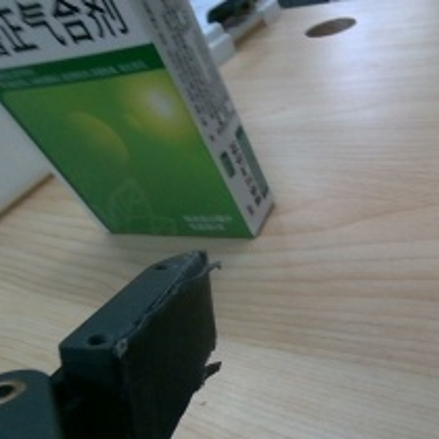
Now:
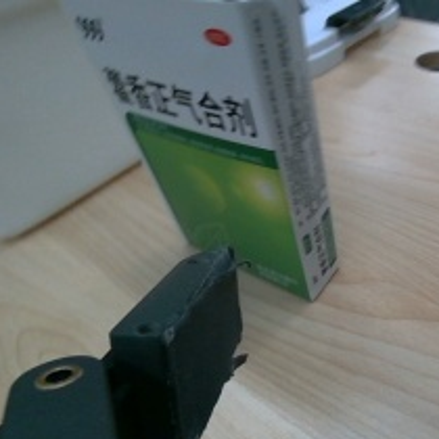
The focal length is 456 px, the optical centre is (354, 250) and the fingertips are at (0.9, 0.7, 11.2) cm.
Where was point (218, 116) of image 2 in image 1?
[79, 22]
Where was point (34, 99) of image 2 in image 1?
out of view
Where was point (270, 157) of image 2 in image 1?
[151, 54]
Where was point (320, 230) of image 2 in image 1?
[239, 150]
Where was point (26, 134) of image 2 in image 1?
out of view
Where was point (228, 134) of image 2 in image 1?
[99, 43]
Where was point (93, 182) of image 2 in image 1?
out of view
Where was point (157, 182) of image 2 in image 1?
[48, 159]
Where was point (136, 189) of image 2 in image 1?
[42, 206]
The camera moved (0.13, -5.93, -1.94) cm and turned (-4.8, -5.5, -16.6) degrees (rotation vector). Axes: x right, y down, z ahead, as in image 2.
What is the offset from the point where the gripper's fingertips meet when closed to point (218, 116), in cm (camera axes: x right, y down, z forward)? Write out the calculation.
In image 1: (79, 22)
Lens distortion: small
Without the rotation = (79, 22) rotated by (4.8, 5.5, 16.6) degrees = (203, -81)
Disparity in y = -81 - 116 = -197 px
Pixels from centre = -81 - 250 = -331 px
Depth = (focal length × move down - pixels from centre × move ahead) / disparity = (456 × (-5.93) - (-331) × (-1.94)) / (-197) = (-2704.08 - 642.14) / (-197) = -3346.22 / (-197) = 17.0 cm
Right of the camera = (x - centre x) × depth / focal length = (218 - 354) × 17.0 / 456 = -5.1 cm
Down from the camera = (y - centre y) × depth / focal length = (116 - 250) × 17.0 / 456 = -5.0 cm
From the fingertips = (right, down, depth) - fingertips = (-5.1, -5.0, 17.0) - (0.9, 0.7, 11.2) = (-6.0, -5.7, 5.8) cm
If I closed now, would that point be between the fingertips? no
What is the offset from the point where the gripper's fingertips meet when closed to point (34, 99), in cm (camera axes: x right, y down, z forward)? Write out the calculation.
In image 1: out of view, so can't triangulate
Depth ≈ 25.4 cm
Right of the camera ≈ -18.0 cm
Down from the camera ≈ -8.5 cm
From the fingertips = (right, down, depth) - fingertips = (-18.0, -8.5, 25.4) - (0.9, 0.7, 11.2) = (-18.9, -9.2, 14.2) cm
If I closed now, would that point be between the fingertips? no
